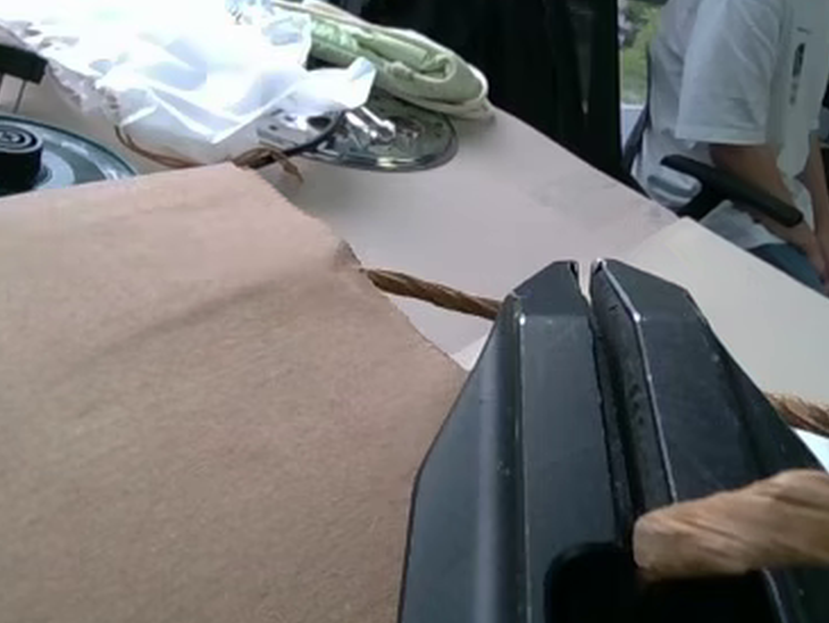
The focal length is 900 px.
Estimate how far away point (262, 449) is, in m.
0.106
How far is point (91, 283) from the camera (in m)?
0.130
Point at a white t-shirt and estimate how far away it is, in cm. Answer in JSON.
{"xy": [750, 21], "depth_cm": 115.6}
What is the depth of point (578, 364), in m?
0.071
